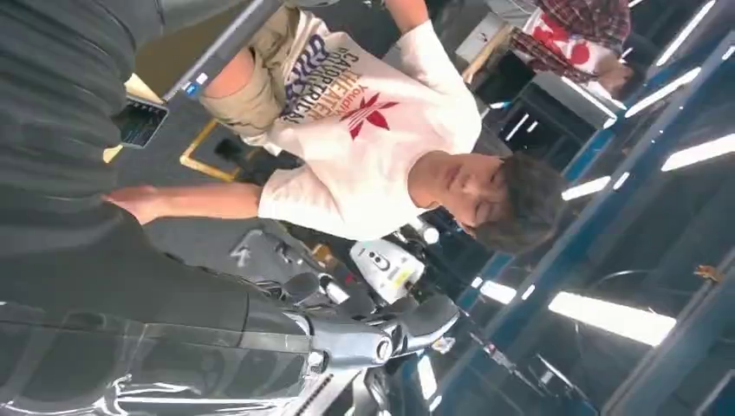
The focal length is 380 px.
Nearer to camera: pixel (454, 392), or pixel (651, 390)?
pixel (651, 390)
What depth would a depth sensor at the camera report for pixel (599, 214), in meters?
3.70 m
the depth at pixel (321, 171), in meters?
0.87 m
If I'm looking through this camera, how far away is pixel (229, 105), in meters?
0.79 m
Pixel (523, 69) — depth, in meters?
2.88 m
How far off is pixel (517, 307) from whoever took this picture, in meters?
3.64 m
